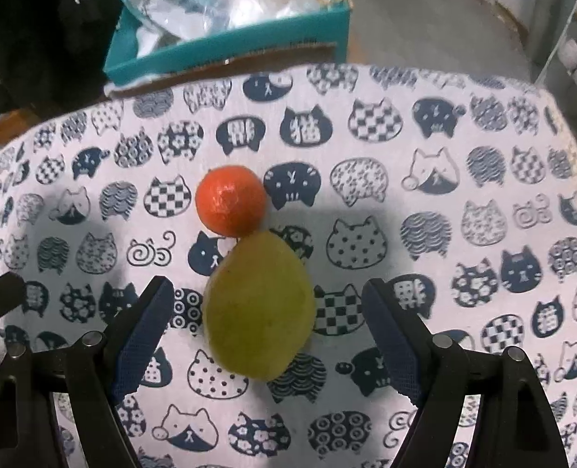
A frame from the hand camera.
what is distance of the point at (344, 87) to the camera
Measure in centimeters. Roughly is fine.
Roughly 20 centimeters
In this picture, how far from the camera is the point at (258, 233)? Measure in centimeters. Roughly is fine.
Roughly 16 centimeters
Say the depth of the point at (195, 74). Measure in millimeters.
Roughly 332 millimeters
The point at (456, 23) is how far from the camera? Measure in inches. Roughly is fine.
Roughly 30 inches
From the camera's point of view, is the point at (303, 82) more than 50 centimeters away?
No
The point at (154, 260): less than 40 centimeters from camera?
Yes
